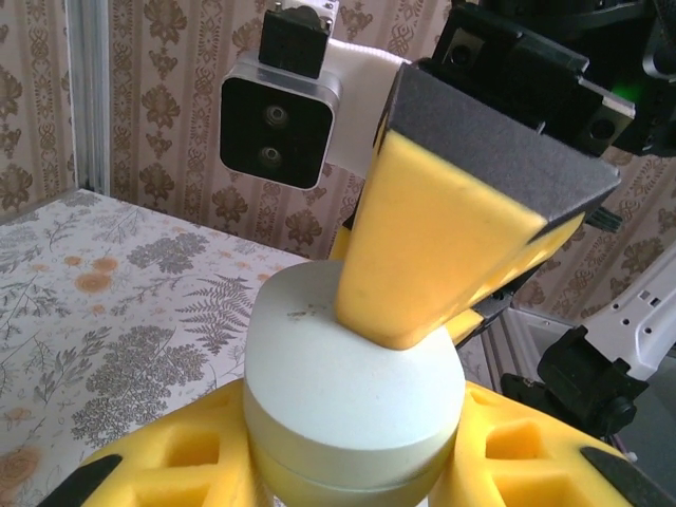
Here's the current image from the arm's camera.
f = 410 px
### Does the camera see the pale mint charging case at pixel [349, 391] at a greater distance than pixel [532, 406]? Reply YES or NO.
NO.

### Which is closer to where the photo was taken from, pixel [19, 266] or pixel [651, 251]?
pixel [19, 266]

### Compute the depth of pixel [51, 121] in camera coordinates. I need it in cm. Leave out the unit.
64.1

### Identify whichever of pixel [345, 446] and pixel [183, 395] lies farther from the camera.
pixel [183, 395]

